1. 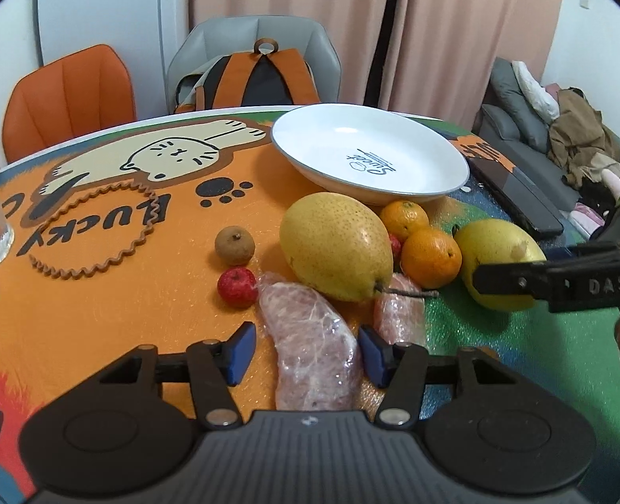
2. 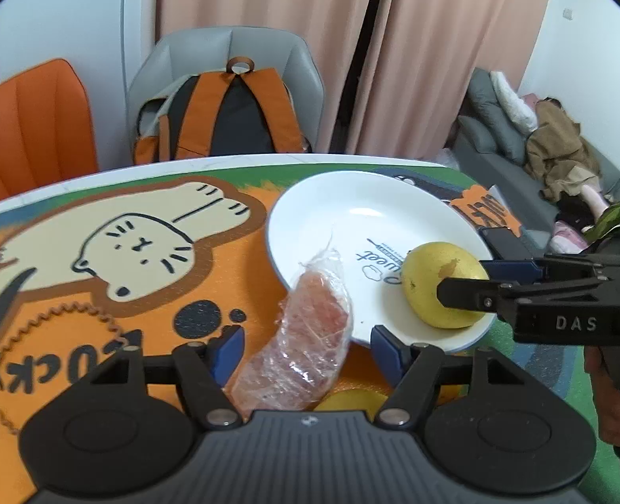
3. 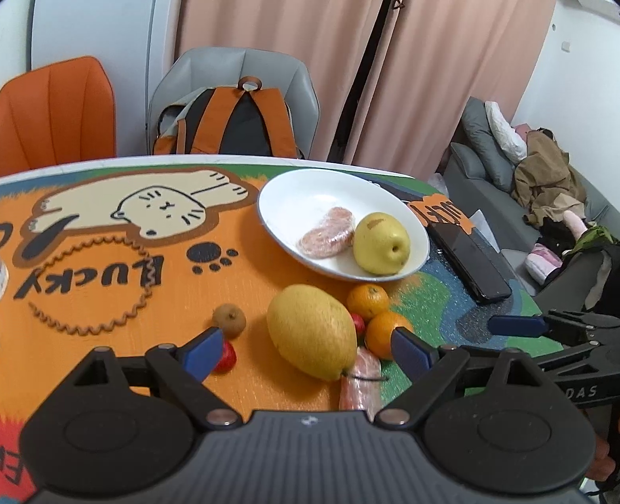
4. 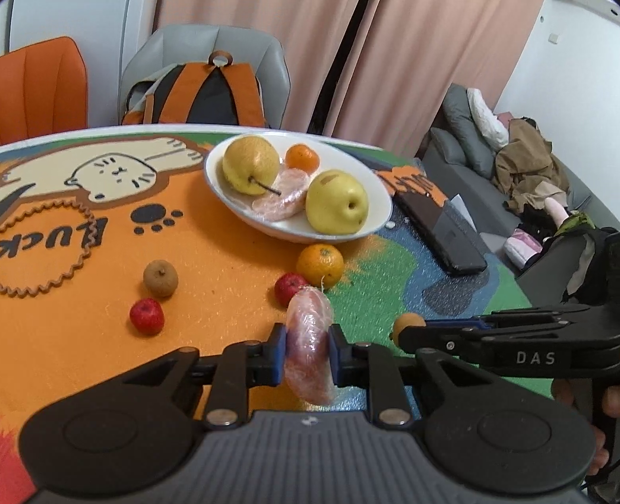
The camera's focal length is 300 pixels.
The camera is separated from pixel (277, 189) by 11 inches.
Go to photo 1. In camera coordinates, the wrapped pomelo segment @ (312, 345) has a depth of 6 inches.
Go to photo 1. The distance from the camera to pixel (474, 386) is 3 inches.
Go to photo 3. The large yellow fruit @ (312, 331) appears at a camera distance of 8 inches.
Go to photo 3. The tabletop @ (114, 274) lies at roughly 10 inches from the camera.
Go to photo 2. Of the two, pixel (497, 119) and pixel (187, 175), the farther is pixel (497, 119).
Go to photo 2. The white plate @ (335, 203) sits 11 inches from the camera.
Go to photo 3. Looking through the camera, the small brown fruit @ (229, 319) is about 9 inches away.
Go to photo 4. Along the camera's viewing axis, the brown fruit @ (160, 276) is 7 inches out.
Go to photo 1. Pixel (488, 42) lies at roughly 51 inches from the camera.
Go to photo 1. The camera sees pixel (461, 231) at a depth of 8 inches.
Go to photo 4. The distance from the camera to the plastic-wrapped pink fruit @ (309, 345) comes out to 6 inches.
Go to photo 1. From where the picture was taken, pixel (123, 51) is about 26 inches away.
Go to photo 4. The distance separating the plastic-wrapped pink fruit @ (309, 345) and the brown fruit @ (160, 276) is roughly 5 inches.
